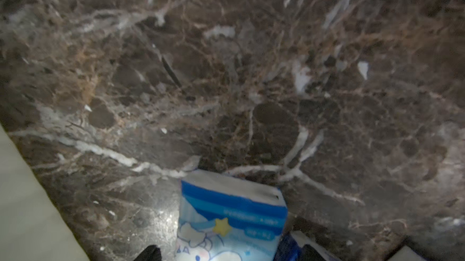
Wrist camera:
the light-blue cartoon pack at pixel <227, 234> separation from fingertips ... 0.015 meters
